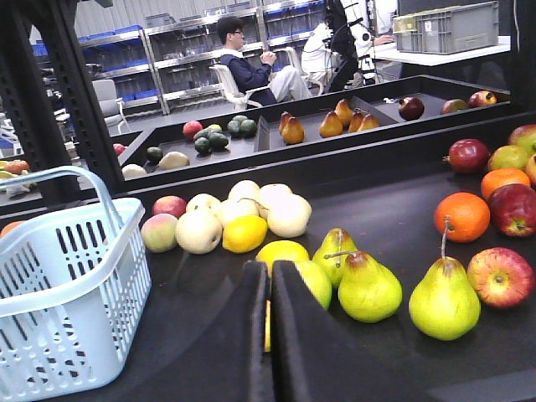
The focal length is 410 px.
Question: Suppose the planner flips the frame vertically. Which side, right or left, holds the basket at x=75, y=280? Format: JSON
Answer: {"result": "left"}

Question: On which side of the apple, left or right as the camera sees it, should a brace go so it doesn't tip when the gripper pulls it sideways? Format: JSON
Answer: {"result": "left"}

